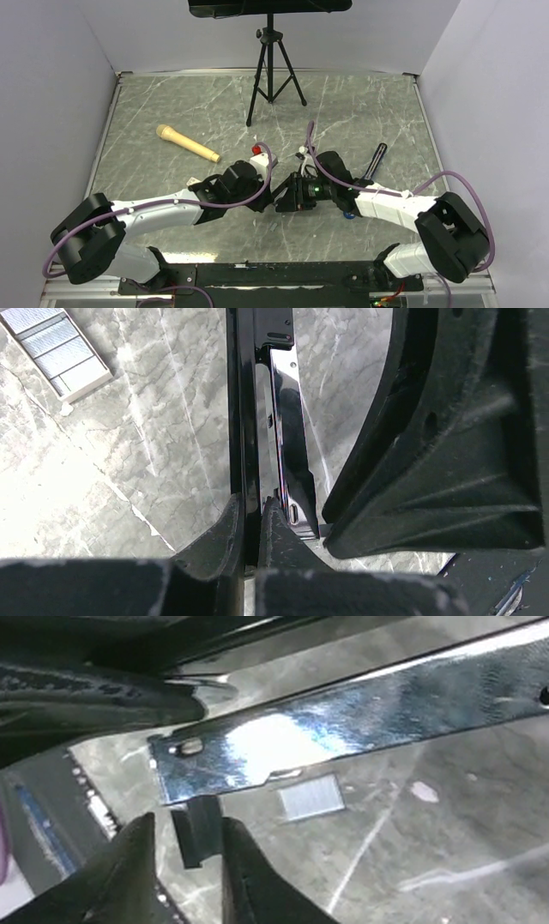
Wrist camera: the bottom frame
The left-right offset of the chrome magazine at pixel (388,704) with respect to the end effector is 3.6 cm right.
